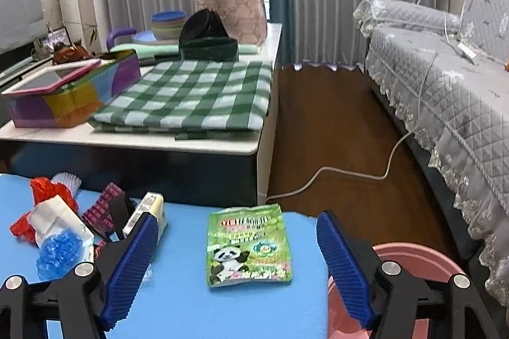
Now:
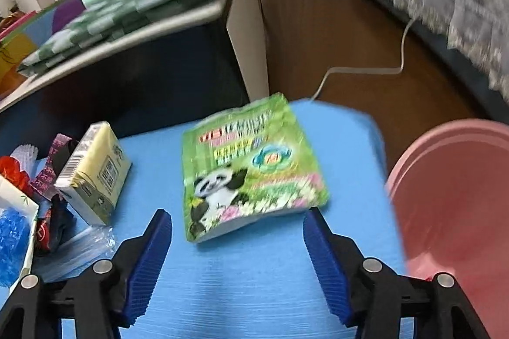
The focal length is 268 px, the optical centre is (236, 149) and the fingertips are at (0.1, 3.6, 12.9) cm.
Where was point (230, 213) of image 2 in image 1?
[236, 275]
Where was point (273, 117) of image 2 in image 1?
[270, 221]
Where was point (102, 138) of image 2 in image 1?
[157, 206]
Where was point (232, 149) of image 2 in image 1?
[241, 236]
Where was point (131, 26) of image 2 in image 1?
[193, 134]
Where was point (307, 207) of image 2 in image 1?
[278, 280]
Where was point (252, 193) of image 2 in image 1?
[250, 266]
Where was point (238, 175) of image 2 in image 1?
[243, 254]
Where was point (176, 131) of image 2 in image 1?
[204, 211]
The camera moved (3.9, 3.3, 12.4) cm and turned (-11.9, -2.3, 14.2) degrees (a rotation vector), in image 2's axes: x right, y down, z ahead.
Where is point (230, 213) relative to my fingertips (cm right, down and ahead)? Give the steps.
Match in image 1: (236, 275)
Lens distortion: too large to triangulate
Depth by eye ≈ 15.2 cm
Right of the camera = (x − centre x) × depth ÷ focal length = (230 − 236) × 15.2 ÷ 268 = -0.3 cm
Down from the camera = (y − centre y) × depth ÷ focal length = (213 − 149) × 15.2 ÷ 268 = 3.6 cm
Offset = (right, down, depth) − fingertips = (-0.3, 3.6, 15.2) − (0.1, 3.6, 12.9) = (-0.4, 0.0, 2.3) cm
Would the fingertips close on that exact spot? no
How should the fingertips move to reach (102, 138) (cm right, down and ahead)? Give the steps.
Match in image 1: (157, 206)
Lens distortion: too large to triangulate
Depth by eye ≈ 20.3 cm
Right of the camera ≈ -11.2 cm
Down from the camera ≈ -1.0 cm
Offset = (right, down, depth) − fingertips = (-11.2, -1.0, 20.3) − (0.1, 3.6, 12.9) = (-11.3, -4.6, 7.4) cm
Would the fingertips close on that exact spot? no
